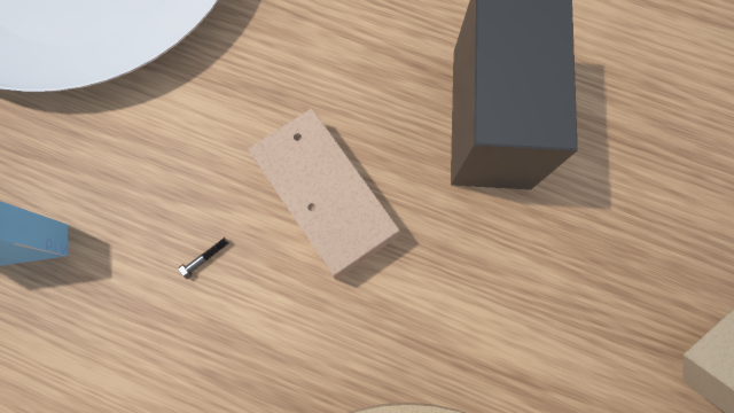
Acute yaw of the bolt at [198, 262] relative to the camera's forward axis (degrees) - 51°
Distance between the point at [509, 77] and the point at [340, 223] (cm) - 10.9 cm
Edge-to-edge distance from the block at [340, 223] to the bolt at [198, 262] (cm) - 3.7 cm
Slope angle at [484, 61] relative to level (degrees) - 0°
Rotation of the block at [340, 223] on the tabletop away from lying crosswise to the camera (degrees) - 55°
